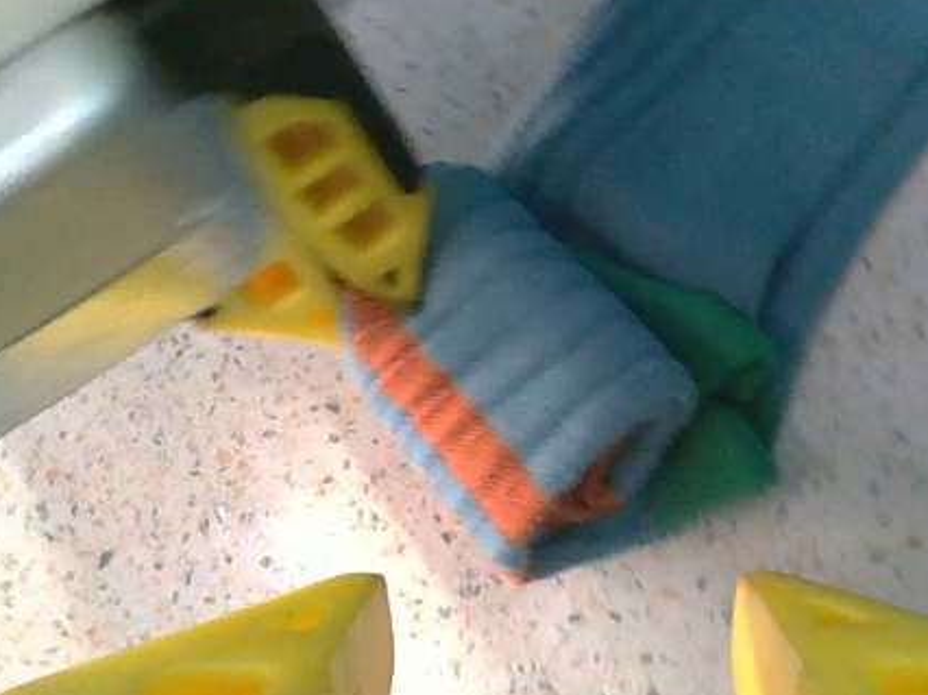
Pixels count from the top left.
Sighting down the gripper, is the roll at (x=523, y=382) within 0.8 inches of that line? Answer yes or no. Yes
